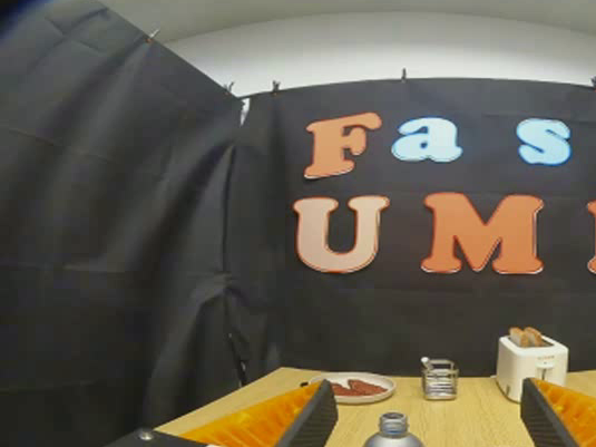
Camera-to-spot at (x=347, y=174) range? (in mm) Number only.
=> 1191
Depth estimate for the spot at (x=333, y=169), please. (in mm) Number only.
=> 1215
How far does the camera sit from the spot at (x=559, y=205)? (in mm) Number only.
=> 868
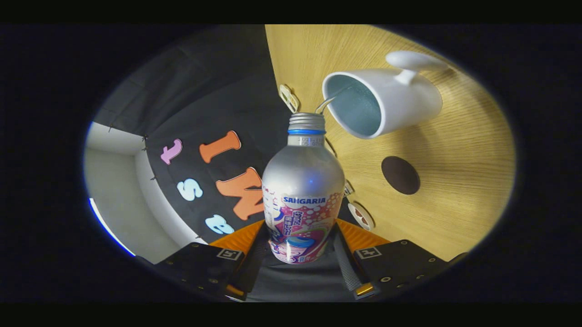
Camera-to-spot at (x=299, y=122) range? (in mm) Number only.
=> 99
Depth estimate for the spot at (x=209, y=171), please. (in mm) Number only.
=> 849
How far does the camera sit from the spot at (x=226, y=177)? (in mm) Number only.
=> 865
